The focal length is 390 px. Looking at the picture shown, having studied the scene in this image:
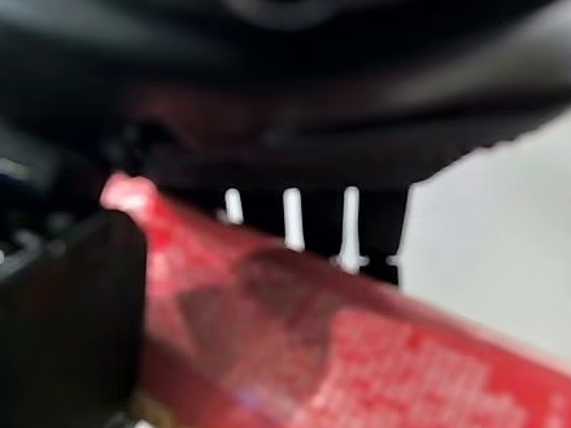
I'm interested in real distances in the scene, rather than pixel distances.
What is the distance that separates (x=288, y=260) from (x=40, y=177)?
56mm

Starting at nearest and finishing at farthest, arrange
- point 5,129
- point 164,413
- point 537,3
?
point 537,3 < point 5,129 < point 164,413

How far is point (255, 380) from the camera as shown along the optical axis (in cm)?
8.3

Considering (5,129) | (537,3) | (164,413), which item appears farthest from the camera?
(164,413)

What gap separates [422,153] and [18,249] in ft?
0.235

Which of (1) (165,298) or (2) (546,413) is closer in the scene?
(2) (546,413)

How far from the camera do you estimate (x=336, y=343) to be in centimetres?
8.5

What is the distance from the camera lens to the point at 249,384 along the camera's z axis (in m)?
0.083

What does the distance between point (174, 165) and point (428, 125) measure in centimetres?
4.5

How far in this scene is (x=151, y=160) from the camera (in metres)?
0.072

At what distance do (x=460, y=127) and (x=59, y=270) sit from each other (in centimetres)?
7.1

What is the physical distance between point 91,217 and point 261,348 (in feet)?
0.145

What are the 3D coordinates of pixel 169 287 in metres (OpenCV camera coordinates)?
(-0.030, 0.019, 0.101)

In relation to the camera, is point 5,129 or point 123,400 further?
point 123,400

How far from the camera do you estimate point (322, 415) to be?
0.076 m

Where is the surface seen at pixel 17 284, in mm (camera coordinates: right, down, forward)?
(-43, 12, 65)

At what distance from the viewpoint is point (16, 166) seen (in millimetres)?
70

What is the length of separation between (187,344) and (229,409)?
0.061ft

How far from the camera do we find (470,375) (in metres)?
0.076

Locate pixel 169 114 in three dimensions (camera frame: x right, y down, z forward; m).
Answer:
(-0.016, -0.014, 0.059)

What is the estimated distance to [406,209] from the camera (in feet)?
0.385

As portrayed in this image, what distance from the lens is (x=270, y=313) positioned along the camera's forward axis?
92mm
